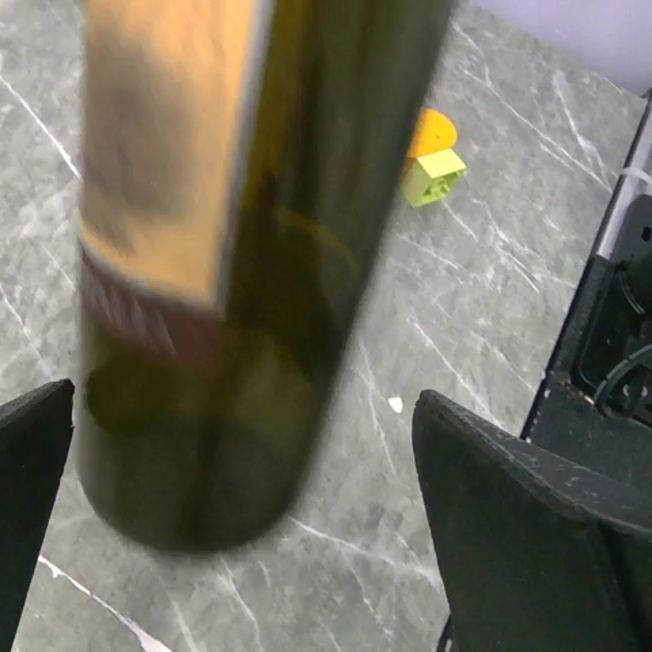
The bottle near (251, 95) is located 78 millimeters from the end effector's fingertips.
